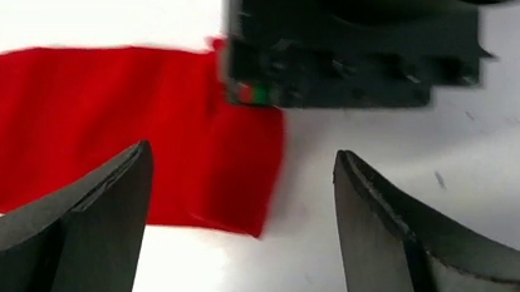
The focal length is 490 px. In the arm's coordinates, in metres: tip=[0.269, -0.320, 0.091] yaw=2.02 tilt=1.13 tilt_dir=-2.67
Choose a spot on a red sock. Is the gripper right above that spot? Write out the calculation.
Red sock: pixel (40, 115)
Spot straight below the gripper: (257, 175)
Gap right in the image: about -0.106 m
Gap up in the image: about 0.029 m
Image right, in the arm's axes = (cos(yaw), sin(yaw)) = (cos(2.02), sin(2.02)) = (-0.434, 0.901)
Image up, in the arm's axes = (-sin(yaw), cos(yaw)) = (-0.901, -0.434)
Move = gap right * image right + gap up * image up = -0.106 * (-0.434, 0.901) + 0.029 * (-0.901, -0.434) = (0.020, -0.108) m
Target = tip + move = (0.269, -0.320) + (0.020, -0.108) = (0.289, -0.428) m
Length of the move = sqrt(0.020^2 + (-0.108)^2) = 0.110 m
Lined up (within 0.02 m)? 0.110 >= 0.02, so no
